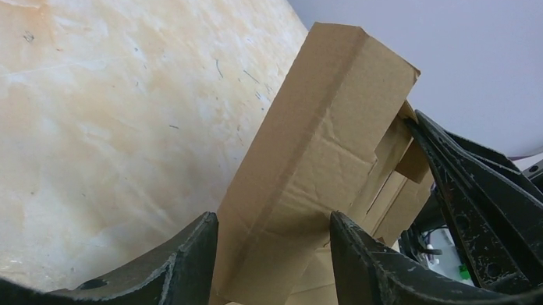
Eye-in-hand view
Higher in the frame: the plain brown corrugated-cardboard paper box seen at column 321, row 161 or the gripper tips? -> the plain brown corrugated-cardboard paper box seen at column 321, row 161
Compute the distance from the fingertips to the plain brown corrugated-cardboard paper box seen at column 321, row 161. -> 3 cm
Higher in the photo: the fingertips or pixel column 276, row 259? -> the fingertips
